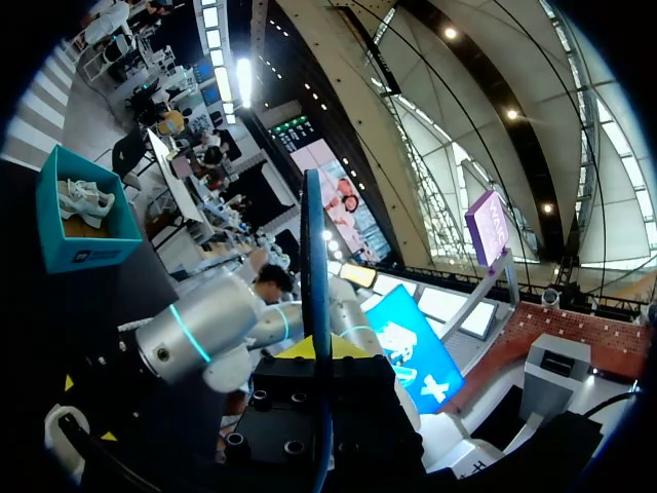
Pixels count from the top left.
depth of point x=451, y=222 ... 5.08 m
point x=439, y=301 distance from point x=432, y=105 ... 4.42 m
direct distance point x=471, y=316–point x=202, y=109 ... 7.78 m
lens-to-point x=439, y=301 distance ... 3.22 m
point x=202, y=109 camera range ... 4.50 m
